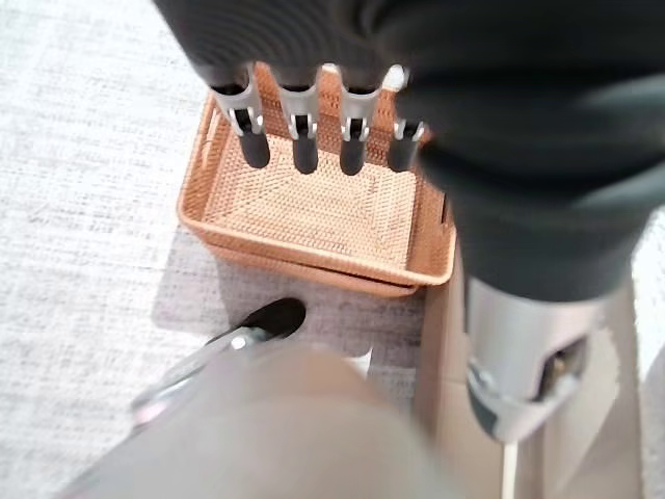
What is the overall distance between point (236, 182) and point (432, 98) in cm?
54.0

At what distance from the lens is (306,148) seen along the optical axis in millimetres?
183

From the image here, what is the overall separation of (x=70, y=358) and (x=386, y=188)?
599 millimetres

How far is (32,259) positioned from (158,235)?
0.645 ft

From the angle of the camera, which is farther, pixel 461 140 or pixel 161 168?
pixel 161 168

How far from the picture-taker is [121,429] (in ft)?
1.679

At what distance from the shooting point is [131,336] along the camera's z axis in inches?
21.19

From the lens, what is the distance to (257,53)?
8.0 cm

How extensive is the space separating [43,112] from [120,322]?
15.93 inches

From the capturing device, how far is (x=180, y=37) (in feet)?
0.266

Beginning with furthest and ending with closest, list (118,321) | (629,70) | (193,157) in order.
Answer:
(118,321) → (193,157) → (629,70)

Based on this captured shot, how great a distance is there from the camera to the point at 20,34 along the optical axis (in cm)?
59.7

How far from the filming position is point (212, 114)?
0.457m

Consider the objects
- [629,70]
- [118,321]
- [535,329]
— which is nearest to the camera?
[629,70]

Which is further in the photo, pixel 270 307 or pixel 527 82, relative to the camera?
pixel 270 307

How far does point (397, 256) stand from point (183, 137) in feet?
1.482

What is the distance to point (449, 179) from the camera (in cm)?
6.8

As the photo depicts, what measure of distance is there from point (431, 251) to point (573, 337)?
1.519 ft

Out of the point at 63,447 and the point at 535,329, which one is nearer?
the point at 535,329

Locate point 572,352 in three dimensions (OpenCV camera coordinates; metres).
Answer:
(0.055, 0.020, 0.077)

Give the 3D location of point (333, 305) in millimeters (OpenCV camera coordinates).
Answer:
(-12, 68, 599)

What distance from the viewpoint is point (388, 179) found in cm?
60.9

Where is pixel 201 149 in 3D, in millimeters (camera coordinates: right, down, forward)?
(-179, -154, 422)
